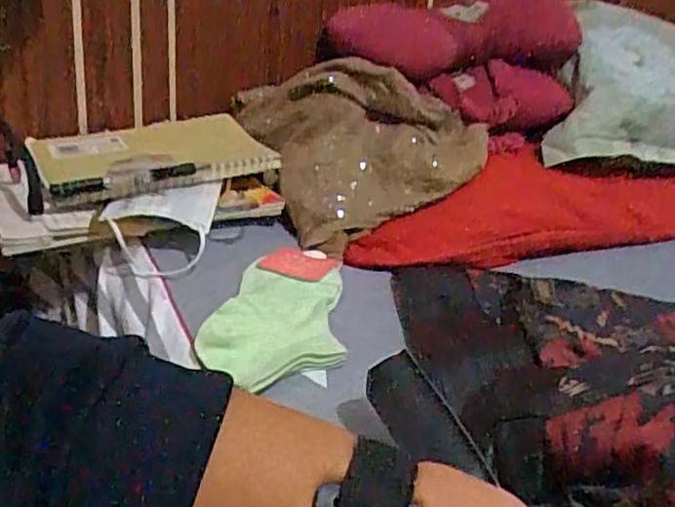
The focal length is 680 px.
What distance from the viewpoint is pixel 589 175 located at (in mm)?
824

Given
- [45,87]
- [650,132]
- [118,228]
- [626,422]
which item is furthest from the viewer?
[650,132]

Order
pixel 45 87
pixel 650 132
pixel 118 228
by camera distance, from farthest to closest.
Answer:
pixel 650 132 > pixel 45 87 > pixel 118 228

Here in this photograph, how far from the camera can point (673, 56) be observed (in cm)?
84.6

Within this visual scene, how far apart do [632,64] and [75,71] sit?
0.655 metres

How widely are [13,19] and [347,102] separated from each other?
1.015 ft

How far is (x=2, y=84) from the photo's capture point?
692mm

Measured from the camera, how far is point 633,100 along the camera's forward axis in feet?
2.726

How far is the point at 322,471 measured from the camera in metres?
0.234

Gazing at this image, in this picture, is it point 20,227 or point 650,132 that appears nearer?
point 20,227

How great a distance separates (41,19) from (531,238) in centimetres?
50.9

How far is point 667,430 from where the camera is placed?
1.038 ft

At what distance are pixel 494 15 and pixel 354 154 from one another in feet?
0.955

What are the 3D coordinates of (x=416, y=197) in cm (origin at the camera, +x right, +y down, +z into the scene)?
(7.8, -5.5, 67.1)

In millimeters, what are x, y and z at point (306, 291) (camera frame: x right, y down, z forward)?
(-25, 31, 555)

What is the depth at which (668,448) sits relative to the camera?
313mm

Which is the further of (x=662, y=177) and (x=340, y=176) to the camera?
(x=662, y=177)

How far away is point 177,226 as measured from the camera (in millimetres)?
563

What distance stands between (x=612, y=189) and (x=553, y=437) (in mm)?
561

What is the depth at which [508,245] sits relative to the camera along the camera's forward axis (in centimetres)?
70.8

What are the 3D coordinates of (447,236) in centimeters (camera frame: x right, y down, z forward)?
(10.6, -1.7, 66.2)

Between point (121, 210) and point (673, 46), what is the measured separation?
0.705 m
